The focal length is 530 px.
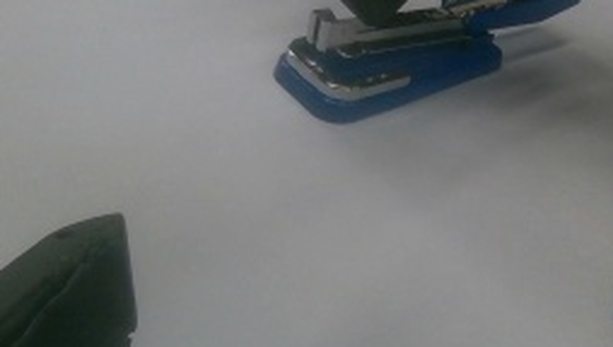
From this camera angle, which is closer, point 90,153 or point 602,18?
point 90,153

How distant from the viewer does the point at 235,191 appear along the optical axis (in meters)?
0.209

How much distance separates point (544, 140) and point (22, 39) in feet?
0.883

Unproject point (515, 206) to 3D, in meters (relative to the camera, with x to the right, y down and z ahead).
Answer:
(0.090, 0.014, 0.223)

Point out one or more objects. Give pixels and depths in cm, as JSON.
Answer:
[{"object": "stapler", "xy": [401, 56], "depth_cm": 27.1}]

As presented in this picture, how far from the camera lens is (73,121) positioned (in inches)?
9.01

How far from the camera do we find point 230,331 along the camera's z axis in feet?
0.532

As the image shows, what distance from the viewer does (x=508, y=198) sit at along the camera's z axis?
22.6cm

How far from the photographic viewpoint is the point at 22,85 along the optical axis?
24.3 cm

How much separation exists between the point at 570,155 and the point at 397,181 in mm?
98

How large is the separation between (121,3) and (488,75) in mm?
218

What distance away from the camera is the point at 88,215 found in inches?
7.49

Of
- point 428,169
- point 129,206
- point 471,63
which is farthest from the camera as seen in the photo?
point 471,63

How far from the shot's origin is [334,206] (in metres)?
0.209

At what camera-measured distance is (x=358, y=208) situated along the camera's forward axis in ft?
0.689

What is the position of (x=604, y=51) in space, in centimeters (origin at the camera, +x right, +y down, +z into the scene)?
(20.2, -8.3, 35.3)

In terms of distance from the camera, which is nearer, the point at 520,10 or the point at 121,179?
the point at 121,179

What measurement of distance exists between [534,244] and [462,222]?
3.0cm
